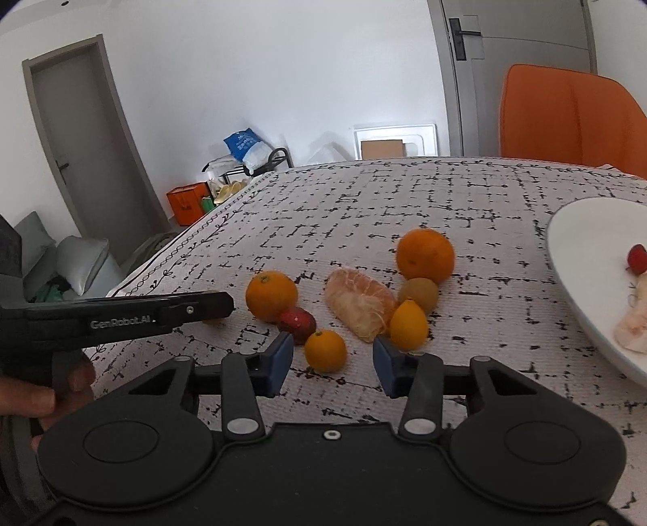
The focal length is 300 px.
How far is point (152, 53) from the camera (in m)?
1.62
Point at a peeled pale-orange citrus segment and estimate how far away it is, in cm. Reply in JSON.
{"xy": [360, 304], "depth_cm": 19.4}
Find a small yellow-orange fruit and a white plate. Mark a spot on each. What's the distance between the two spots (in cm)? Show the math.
Small yellow-orange fruit: pixel (409, 326), depth: about 16.7 cm
White plate: pixel (582, 243), depth: about 17.7 cm
Difference across the image: about 16.3 cm
Depth difference = 17.7 - 16.7 = 1.0 cm
Straight-line distance = sqrt(difference across the image^2 + depth difference^2) = sqrt(16.3^2 + 1.0^2) = 16.3 cm
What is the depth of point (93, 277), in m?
1.15
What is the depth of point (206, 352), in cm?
20.7
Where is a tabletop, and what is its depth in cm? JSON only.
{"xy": [404, 194], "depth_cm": 33.5}
